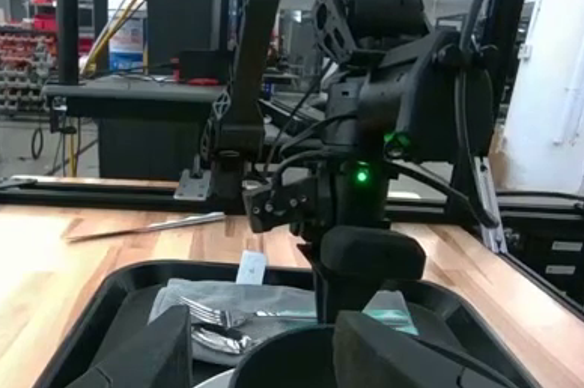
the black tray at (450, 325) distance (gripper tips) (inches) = 17.1
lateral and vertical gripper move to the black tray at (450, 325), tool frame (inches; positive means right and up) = [8.5, -7.3]
